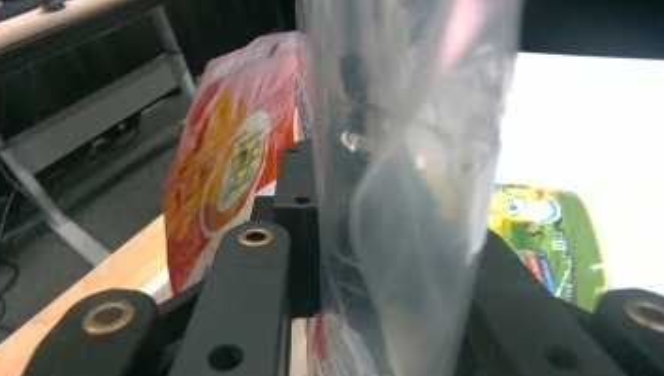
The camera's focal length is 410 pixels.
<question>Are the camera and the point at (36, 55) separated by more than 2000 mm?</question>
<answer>no</answer>
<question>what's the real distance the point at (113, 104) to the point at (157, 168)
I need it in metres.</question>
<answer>0.309 m</answer>
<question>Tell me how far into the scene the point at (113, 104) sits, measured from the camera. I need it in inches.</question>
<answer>62.8 in</answer>
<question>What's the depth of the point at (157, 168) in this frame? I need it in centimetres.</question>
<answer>173.7 cm</answer>
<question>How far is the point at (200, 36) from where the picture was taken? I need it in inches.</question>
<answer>93.3 in</answer>
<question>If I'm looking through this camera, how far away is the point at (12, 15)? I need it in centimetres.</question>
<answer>107.8 cm</answer>
